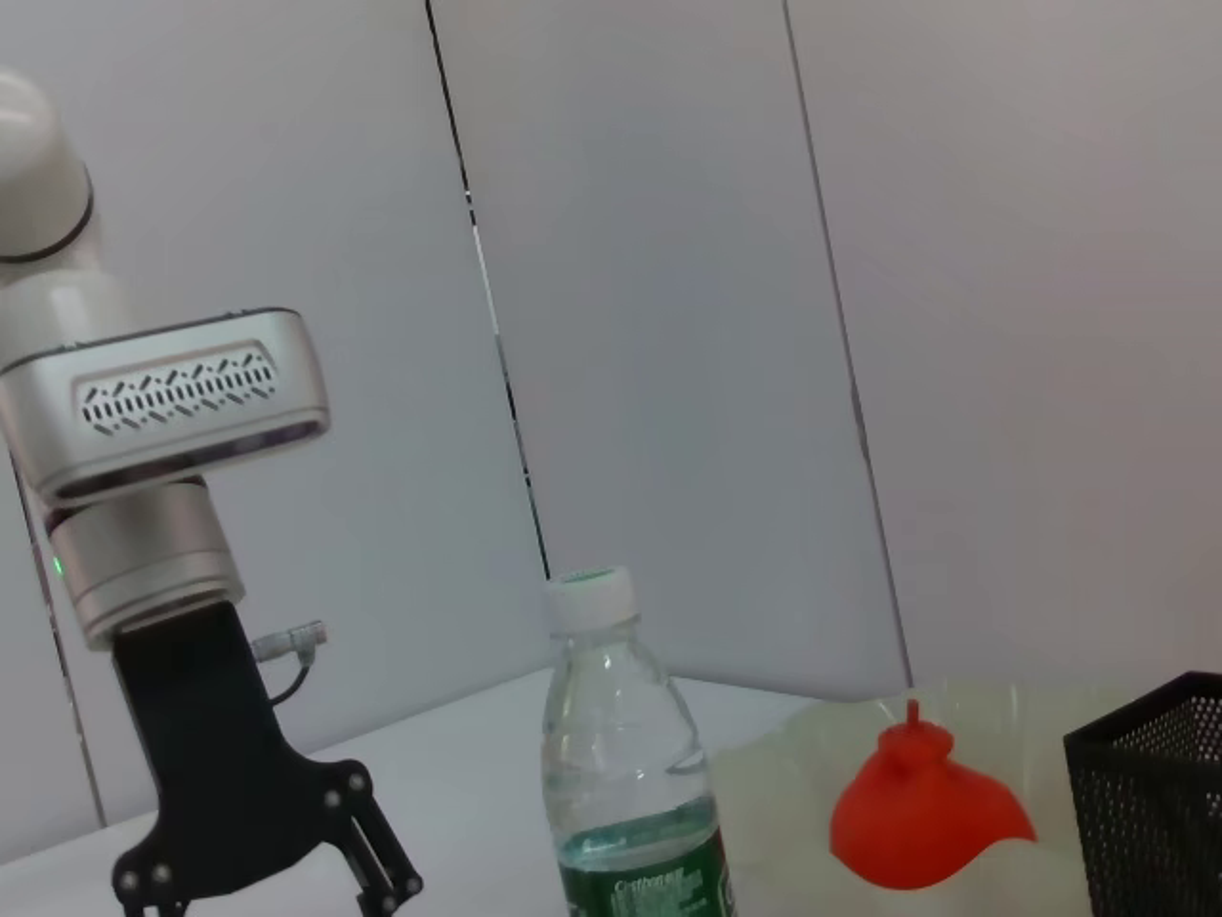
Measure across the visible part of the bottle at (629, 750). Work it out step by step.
True span ≈ 5.6 cm
Edge pixels: (541, 767), (698, 737)
Span in pixels = √((698 − 541)² + (767 − 737)²) = 160 px
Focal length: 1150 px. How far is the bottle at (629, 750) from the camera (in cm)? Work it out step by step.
Distance from the camera = focal length × true span / span in pixels = 1150 × 5.6 / 160 = 40.2 cm
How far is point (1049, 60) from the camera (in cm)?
57.6
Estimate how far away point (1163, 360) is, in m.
0.56
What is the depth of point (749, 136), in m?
0.75
